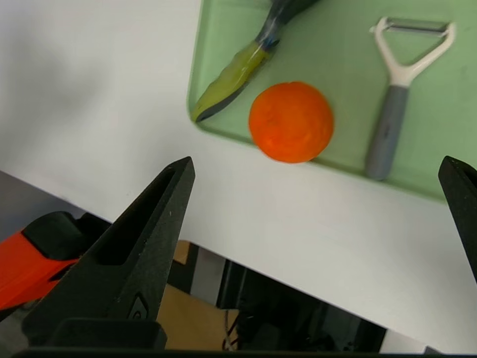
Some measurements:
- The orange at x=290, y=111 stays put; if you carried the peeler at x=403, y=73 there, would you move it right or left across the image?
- left
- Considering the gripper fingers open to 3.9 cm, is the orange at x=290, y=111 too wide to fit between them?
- yep
